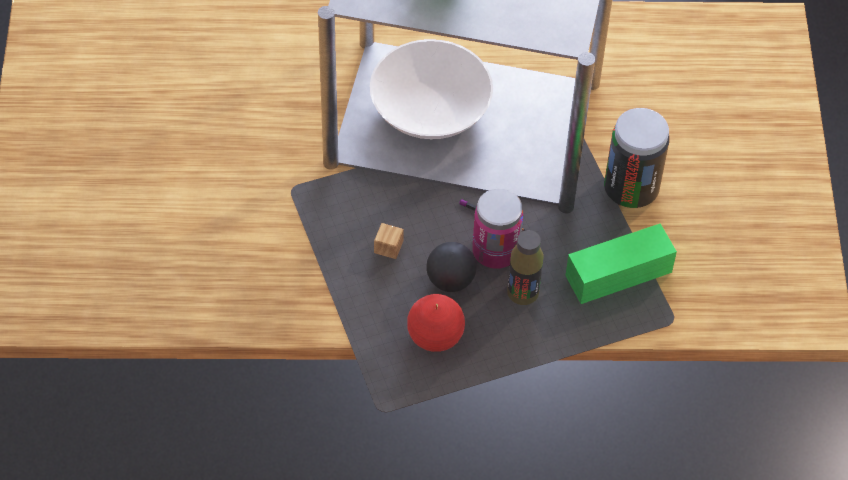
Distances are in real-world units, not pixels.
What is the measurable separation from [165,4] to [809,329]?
105.0cm

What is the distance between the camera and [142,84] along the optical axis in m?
2.84

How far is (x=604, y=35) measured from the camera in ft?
9.03

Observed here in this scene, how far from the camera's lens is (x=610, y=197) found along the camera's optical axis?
2732 mm

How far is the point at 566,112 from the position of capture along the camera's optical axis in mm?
2817

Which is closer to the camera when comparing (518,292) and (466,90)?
(518,292)

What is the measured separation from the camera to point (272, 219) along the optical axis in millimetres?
2711

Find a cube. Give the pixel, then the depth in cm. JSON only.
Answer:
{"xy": [388, 241], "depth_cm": 265.5}

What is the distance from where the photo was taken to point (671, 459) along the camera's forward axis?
138.90 inches

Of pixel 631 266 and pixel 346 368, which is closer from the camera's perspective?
pixel 631 266

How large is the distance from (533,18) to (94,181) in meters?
0.67

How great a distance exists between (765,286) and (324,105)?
64.0 centimetres

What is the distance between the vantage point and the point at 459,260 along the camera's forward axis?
260.1 cm

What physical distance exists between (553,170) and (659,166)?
166 mm

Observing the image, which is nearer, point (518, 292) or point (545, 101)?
point (518, 292)

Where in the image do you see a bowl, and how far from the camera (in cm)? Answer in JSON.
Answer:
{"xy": [431, 88], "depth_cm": 283.1}

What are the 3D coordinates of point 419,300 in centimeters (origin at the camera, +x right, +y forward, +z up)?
(-0.6, 257.3, -7.9)

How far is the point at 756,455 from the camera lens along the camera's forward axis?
353.6 cm

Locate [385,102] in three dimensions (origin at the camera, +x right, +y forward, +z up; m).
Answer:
(-0.054, 2.798, 0.194)
